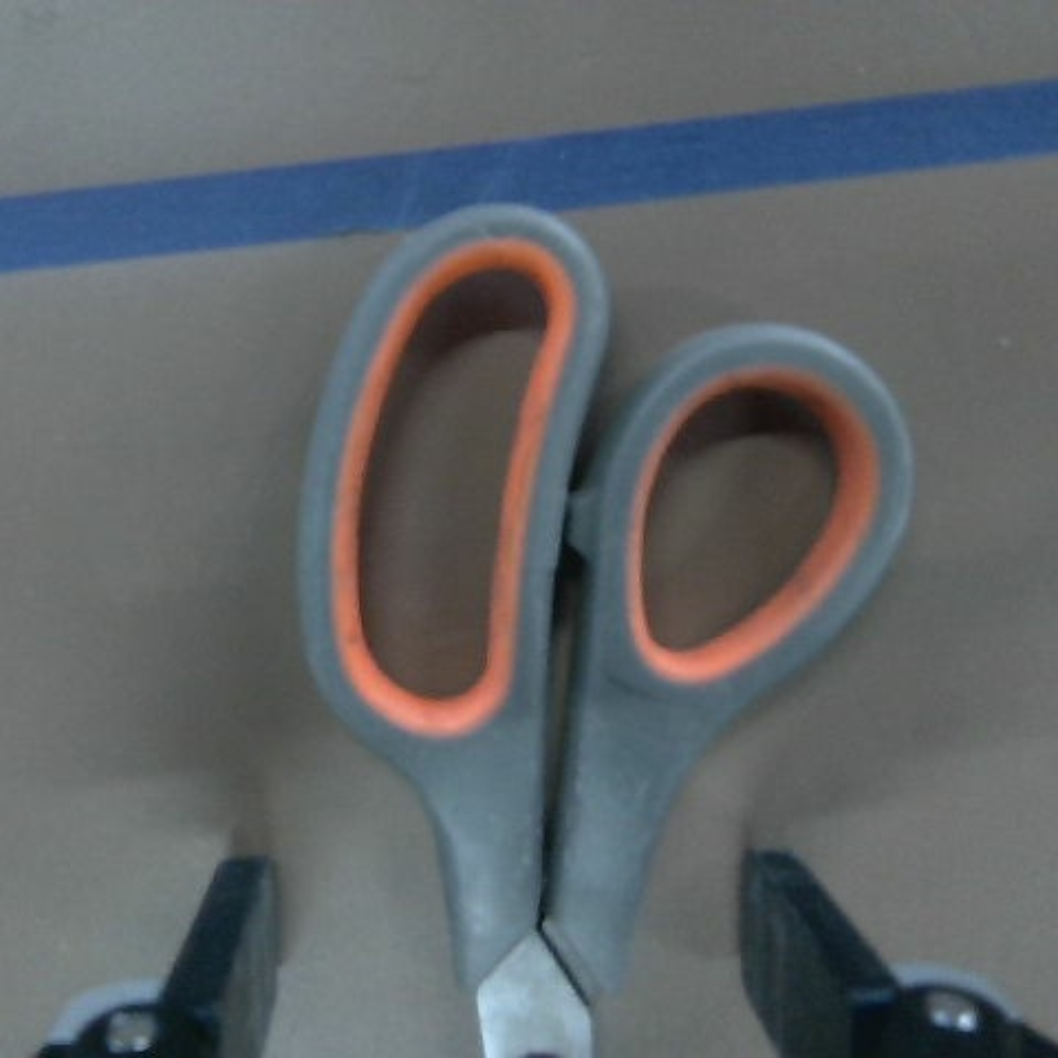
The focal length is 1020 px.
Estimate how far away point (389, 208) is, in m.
0.14
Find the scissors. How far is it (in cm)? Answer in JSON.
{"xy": [543, 882], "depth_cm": 14.4}
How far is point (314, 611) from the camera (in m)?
0.14
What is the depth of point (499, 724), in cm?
13.8
